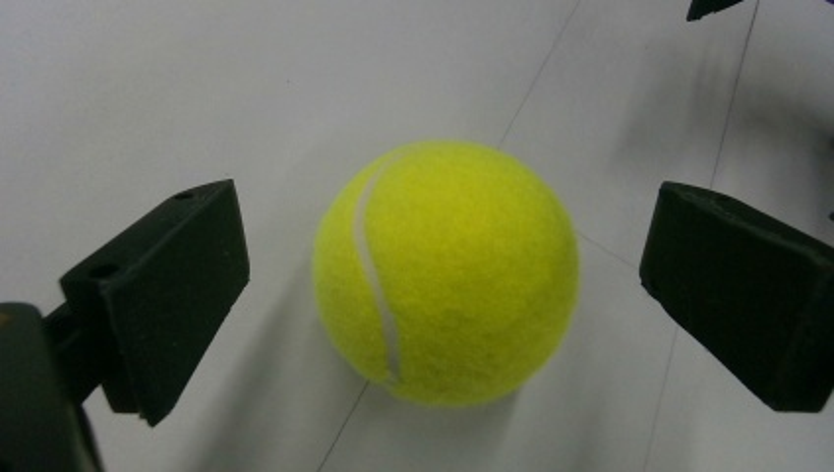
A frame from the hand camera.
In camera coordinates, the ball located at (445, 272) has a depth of 8.1 cm.
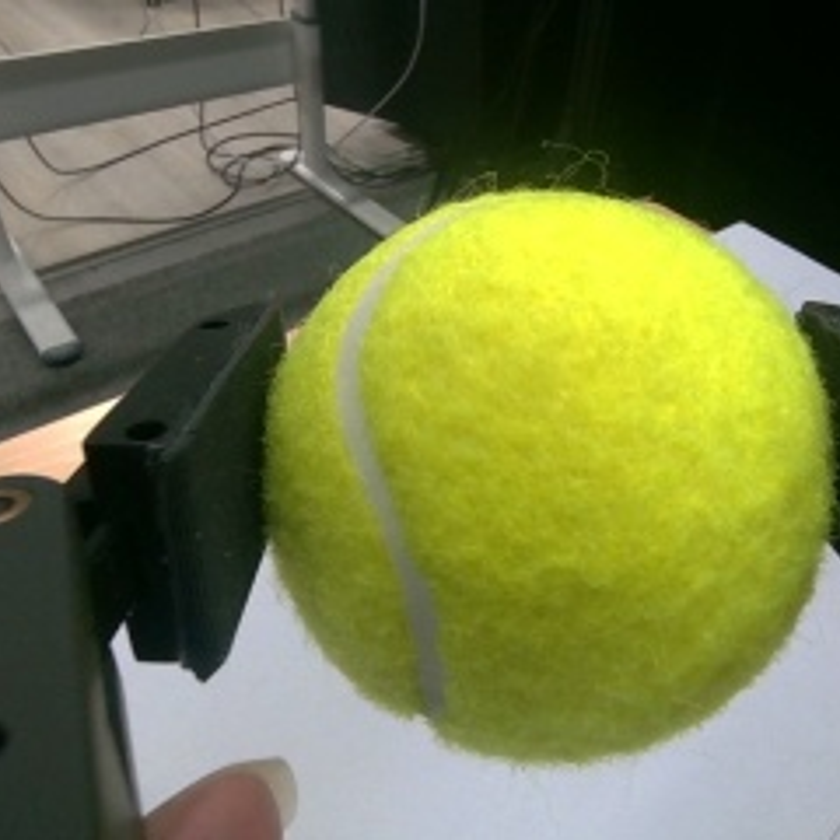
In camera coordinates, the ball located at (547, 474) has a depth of 7.7 cm.
